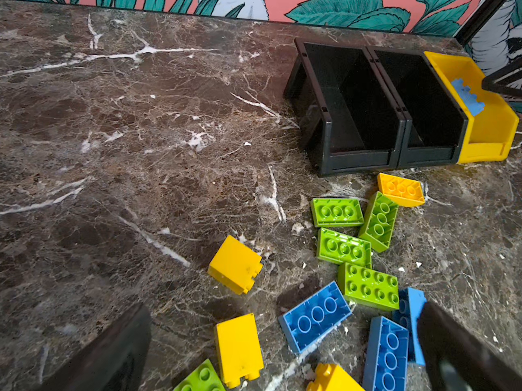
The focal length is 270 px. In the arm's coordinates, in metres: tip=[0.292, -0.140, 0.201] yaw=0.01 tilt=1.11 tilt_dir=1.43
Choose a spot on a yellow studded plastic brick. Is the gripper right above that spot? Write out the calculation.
Yellow studded plastic brick: at (236, 265)
Where the gripper would land: (221, 348)
Error right in the image ≈ 0.006 m
Error up in the image ≈ 0.061 m
Image right, in the arm's axes = (cos(yaw), sin(yaw)) = (cos(0.01), sin(0.01)) = (1.000, 0.010)
Image up, in the arm's axes = (-sin(yaw), cos(yaw)) = (-0.010, 1.000)
Move = error right × image right + error up × image up = 0.006 × (1.000, 0.010) + 0.061 × (-0.010, 1.000) = (0.005, 0.061) m
Goal = tip + move = (0.292, -0.140) + (0.005, 0.061) = (0.297, -0.079) m
Distance to move = √(0.005² + 0.061²) = 0.061 m
Lined up (within 0.02 m)? 0.061 ≥ 0.02, so no
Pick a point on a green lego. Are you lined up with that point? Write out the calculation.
Green lego: at (368, 287)
Where the gripper would land: (221, 348)
Error right in the image ≈ 0.152 m
Error up in the image ≈ 0.053 m
Image right, in the arm's axes = (cos(yaw), sin(yaw)) = (cos(0.01), sin(0.01)) = (1.000, 0.010)
Image up, in the arm's axes = (-sin(yaw), cos(yaw)) = (-0.010, 1.000)
Move = error right × image right + error up × image up = 0.152 × (1.000, 0.010) + 0.053 × (-0.010, 1.000) = (0.151, 0.055) m
Goal = tip + move = (0.292, -0.140) + (0.151, 0.055) = (0.443, -0.085) m
Distance to move = √(0.151² + 0.055²) = 0.161 m
Lined up (within 0.02 m)? 0.161 ≥ 0.02, so no
